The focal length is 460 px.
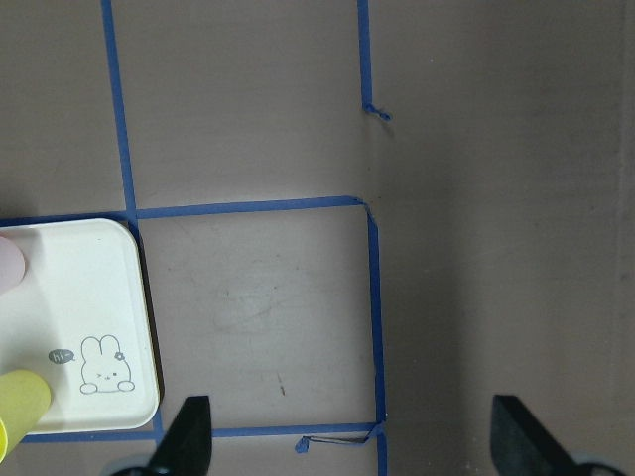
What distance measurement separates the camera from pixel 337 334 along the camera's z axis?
0.474 metres

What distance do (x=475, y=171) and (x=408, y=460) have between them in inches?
12.27

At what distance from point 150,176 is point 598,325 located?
47.3cm

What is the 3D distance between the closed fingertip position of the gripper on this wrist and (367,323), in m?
0.314

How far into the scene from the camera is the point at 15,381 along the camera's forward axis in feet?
1.501

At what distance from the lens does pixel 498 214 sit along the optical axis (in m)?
0.448

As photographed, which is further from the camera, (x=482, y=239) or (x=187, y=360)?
(x=187, y=360)

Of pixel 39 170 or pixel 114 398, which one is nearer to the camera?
pixel 39 170

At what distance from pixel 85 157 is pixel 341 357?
1.073ft

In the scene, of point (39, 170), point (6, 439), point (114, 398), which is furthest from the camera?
point (114, 398)

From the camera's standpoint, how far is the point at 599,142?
0.435 m

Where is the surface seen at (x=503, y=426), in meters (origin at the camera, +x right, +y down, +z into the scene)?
(0.055, 0.056, 0.137)

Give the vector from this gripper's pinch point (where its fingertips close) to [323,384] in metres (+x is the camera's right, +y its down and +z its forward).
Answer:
(-0.008, 0.094, 0.322)

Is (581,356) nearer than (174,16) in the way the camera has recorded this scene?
No

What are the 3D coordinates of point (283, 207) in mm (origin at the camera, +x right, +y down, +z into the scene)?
(-36, -32, 456)

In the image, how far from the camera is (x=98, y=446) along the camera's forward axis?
503mm

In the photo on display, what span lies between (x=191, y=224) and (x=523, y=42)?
1.179 feet

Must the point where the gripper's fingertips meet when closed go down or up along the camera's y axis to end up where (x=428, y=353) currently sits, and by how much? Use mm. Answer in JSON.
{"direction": "down", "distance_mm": 59}

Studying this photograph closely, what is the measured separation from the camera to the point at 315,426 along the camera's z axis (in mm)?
490

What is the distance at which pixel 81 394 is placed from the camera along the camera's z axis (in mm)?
493

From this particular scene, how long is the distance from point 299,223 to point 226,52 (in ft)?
0.579

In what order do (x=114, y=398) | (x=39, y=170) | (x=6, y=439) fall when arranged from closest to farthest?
1. (x=6, y=439)
2. (x=39, y=170)
3. (x=114, y=398)

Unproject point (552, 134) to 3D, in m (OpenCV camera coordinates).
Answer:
(0.220, -0.100, 0.435)

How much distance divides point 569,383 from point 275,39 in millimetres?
451

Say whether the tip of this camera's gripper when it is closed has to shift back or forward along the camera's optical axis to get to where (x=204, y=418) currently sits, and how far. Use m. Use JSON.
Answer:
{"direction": "back", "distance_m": 0.024}

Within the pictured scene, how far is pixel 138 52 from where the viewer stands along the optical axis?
438mm

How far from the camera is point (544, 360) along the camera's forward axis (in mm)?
470
